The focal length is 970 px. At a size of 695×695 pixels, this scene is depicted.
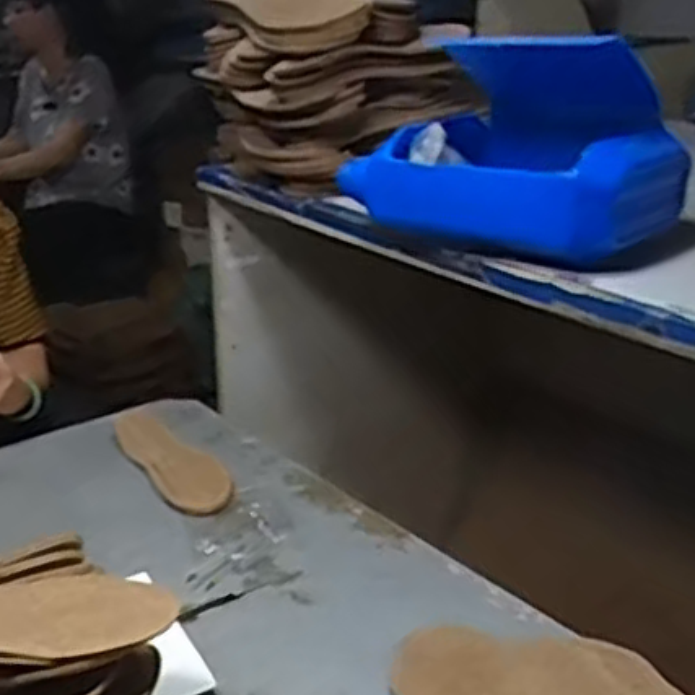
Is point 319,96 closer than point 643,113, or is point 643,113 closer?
point 643,113

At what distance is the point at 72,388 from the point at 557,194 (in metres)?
1.63

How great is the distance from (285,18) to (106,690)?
78.7 cm

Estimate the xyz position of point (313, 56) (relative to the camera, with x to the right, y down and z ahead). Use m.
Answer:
(-0.040, -0.306, 1.080)

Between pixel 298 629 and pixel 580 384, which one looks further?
pixel 580 384

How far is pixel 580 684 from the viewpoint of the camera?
674 mm

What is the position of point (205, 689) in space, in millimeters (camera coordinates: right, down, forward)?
(-118, 286, 780)

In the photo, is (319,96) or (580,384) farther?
(580,384)

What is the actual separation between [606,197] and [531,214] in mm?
65

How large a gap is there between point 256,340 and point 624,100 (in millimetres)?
701

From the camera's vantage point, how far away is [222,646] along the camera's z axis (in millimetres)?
840

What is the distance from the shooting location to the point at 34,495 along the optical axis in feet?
3.62

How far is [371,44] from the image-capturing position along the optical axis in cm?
110.8

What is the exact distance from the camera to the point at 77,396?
223.1cm

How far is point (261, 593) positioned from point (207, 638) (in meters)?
0.09

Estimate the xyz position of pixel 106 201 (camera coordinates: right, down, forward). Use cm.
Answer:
(-70.8, -42.5, 284.7)

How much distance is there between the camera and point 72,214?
284.3cm

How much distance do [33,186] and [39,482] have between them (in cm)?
179.2

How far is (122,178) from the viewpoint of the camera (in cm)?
285.0

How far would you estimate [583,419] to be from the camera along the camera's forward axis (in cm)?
152.9

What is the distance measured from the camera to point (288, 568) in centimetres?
96.5

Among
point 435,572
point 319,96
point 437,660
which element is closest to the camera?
point 437,660

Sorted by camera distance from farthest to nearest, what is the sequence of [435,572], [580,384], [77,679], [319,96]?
[580,384]
[319,96]
[435,572]
[77,679]
